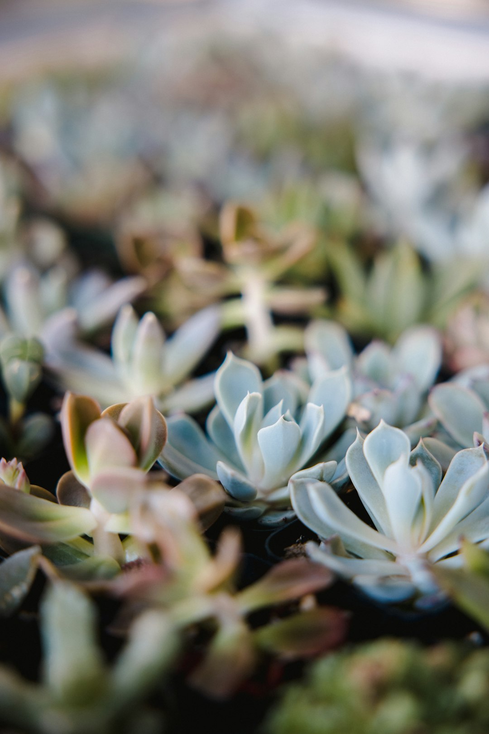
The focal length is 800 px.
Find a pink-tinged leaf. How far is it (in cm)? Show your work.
Location: (285, 584)
Endpoints: (237, 602), (328, 569)
Size in pixels = √((328 - 237)² + (602 - 569)²) = 97 px
Physical size ≈ 2.4 cm
Distance from the camera = focal length · physical size / size in pixels = 800 · 2.4 / 97 = 19.8 cm
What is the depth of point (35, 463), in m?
0.283
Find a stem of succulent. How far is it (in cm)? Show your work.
Location: (256, 315)
Endpoints: (251, 270), (262, 362)
Size in pixels = √((262 - 251)² + (362 - 270)²) = 93 px
Physical size ≈ 4.0 cm
Distance from the camera = focal length · physical size / size in pixels = 800 · 4.0 / 93 = 34.4 cm
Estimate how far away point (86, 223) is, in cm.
44.1
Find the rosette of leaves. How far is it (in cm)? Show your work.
Location: (219, 596)
Endpoints: (133, 530), (318, 653)
Size in pixels = √((318 - 133)² + (653 - 530)²) = 222 px
Physical size ≈ 5.4 cm
Distance from the camera = focal length · physical size / size in pixels = 800 · 5.4 / 222 = 19.5 cm
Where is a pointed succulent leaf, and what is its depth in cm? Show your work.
Location: (70, 646)
Endpoints: (61, 581), (80, 705)
Size in pixels = √((80 - 61)² + (705 - 581)²) = 125 px
Physical size ≈ 2.7 cm
Distance from the camera = focal length · physical size / size in pixels = 800 · 2.7 / 125 = 17.3 cm
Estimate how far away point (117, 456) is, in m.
0.216
